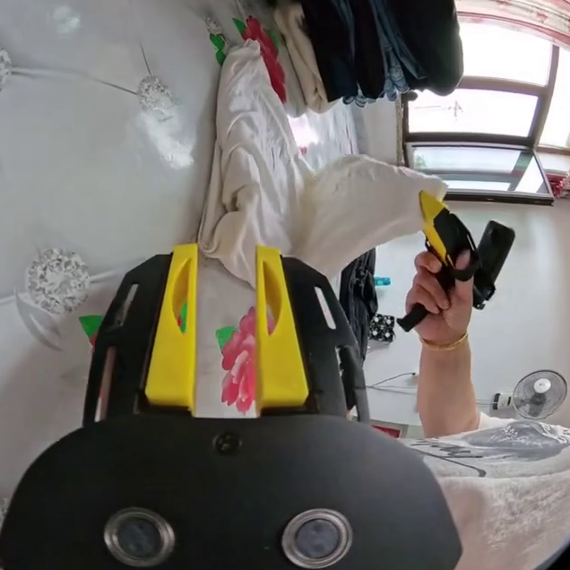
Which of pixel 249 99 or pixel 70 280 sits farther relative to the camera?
pixel 249 99

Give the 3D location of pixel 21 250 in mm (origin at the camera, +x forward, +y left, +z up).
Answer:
(91, 149, 14)

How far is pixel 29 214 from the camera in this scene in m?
0.092

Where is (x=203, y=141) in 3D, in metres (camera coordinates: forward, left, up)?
(0.234, 0.084, 0.156)

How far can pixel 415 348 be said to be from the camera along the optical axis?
240.7 centimetres

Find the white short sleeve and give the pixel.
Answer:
(258, 168)

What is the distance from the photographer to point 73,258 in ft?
0.413

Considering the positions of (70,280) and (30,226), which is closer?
(30,226)

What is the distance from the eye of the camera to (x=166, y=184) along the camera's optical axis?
0.639ft

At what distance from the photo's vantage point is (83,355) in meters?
0.137

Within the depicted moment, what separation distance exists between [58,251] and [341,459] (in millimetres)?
177

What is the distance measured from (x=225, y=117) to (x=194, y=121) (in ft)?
0.197

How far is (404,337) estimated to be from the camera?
2.486 m

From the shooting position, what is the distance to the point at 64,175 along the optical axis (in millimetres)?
108

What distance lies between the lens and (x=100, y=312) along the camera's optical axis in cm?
15.0

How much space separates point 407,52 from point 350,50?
6.09 inches

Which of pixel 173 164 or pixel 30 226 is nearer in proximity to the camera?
pixel 30 226

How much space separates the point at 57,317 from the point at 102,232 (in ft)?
0.224
